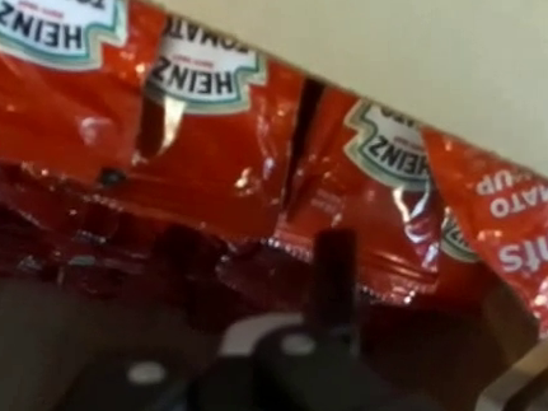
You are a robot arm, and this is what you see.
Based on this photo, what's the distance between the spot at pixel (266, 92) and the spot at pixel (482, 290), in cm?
8.2 centimetres
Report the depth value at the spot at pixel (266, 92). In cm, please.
16.4 centimetres
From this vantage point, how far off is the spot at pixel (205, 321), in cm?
27.9 centimetres
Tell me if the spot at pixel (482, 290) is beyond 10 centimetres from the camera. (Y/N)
Y
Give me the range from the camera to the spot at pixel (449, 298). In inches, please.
8.5 inches
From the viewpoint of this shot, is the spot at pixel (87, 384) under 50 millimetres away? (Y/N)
N
